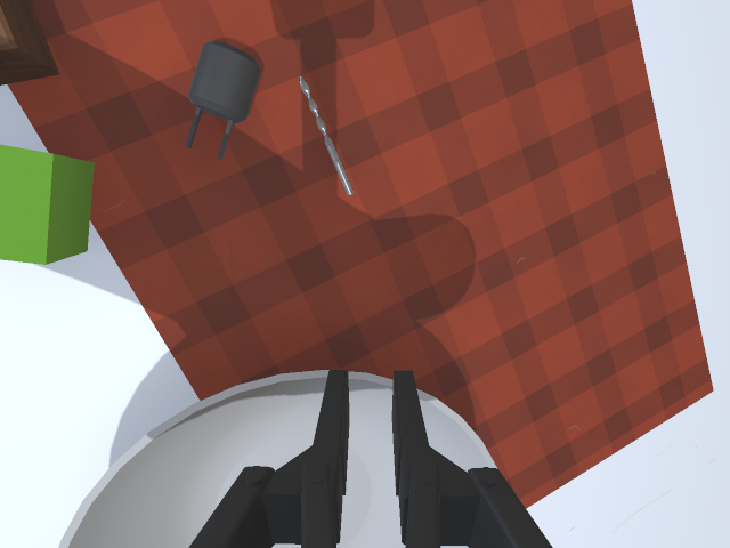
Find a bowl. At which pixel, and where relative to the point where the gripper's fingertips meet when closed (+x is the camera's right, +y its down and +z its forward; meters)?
[261, 433], offset (-0.053, 0.037, 0.064)

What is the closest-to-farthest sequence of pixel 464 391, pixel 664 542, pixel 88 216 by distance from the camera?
1. pixel 88 216
2. pixel 464 391
3. pixel 664 542

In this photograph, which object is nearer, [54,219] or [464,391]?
[54,219]

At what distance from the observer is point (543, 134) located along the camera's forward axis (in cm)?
22.2

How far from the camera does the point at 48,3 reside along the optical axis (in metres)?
0.160

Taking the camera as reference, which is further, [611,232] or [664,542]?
[664,542]

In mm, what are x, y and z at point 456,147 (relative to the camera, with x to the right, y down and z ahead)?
(46, -63, 211)

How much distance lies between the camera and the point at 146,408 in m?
0.196

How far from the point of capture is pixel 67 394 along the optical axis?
18.7cm

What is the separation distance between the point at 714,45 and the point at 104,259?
340 millimetres

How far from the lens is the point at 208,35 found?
17.5 cm

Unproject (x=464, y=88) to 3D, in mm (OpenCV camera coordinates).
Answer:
(49, -91, 207)

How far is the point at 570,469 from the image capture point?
10.53 inches

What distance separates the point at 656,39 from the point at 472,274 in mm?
163

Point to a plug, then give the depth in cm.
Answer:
[222,87], 16.2 cm

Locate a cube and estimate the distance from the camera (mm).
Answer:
[43, 206], 139 mm

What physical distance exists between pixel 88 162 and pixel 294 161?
0.082 m

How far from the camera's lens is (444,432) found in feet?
0.638

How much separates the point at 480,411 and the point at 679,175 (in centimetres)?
18.3

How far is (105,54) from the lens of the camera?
0.549 ft
